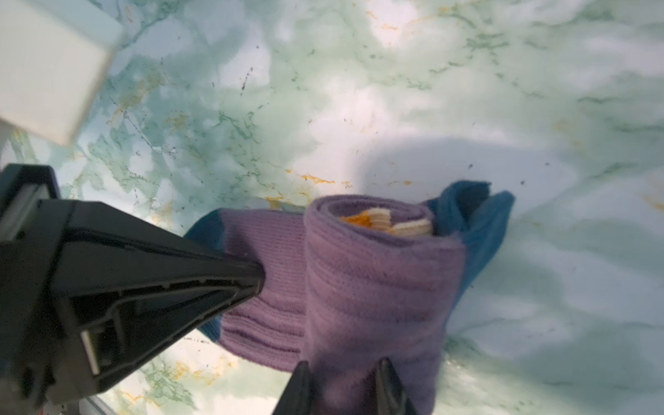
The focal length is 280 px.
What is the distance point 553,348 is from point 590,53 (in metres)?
0.093

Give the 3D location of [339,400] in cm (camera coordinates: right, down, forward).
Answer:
(0.3, 5.6, 8.5)

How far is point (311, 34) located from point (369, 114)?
0.152ft

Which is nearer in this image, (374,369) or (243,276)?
(374,369)

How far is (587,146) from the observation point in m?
0.087

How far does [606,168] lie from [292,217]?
0.119 metres

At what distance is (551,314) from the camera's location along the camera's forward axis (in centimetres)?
9.5

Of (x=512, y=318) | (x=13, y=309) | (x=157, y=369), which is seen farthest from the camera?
(x=157, y=369)

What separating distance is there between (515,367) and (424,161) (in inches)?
3.19

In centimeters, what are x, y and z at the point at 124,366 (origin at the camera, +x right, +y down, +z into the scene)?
(-8.8, 6.4, 12.0)

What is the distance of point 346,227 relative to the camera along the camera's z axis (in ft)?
0.262

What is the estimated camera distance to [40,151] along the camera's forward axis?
289 mm

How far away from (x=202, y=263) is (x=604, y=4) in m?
0.167

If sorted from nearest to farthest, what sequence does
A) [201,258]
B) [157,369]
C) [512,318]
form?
1. [512,318]
2. [201,258]
3. [157,369]

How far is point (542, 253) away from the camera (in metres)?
0.095

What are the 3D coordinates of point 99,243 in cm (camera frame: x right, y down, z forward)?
(-9.0, 1.3, 11.1)

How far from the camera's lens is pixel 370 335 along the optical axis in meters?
0.081

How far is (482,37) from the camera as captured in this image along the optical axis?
9.9 cm

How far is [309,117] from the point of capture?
13.6 cm

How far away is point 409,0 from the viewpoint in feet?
0.361

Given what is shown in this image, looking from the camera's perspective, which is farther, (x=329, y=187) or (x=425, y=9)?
(x=329, y=187)

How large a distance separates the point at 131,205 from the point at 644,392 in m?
0.293
